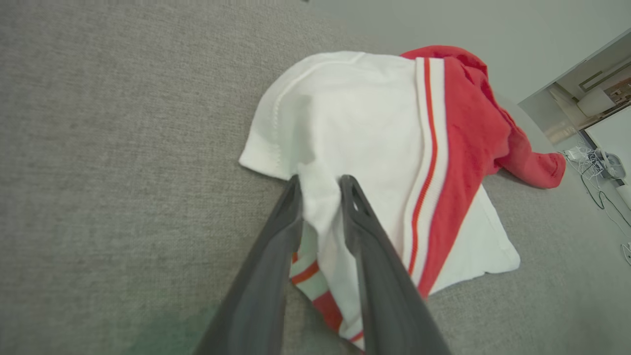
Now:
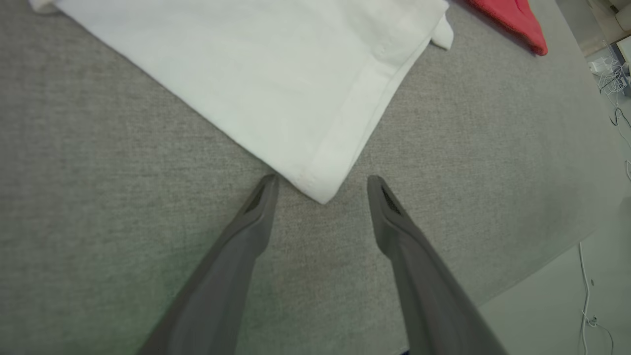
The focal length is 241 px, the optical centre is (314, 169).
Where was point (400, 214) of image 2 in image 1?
on the gripper
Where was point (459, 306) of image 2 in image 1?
on the gripper
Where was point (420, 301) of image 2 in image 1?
on the gripper
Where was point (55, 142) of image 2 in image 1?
out of view
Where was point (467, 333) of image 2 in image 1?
on the gripper
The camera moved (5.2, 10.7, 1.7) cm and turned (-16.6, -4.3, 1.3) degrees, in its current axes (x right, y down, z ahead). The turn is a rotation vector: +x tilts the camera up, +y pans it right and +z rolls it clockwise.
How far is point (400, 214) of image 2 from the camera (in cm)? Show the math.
Same point in image 1: it moves with the camera, so can't triangulate
Estimated depth ≈ 8.3 cm
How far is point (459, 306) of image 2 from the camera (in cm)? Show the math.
Same point in image 1: it moves with the camera, so can't triangulate
Estimated depth ≈ 5.4 cm
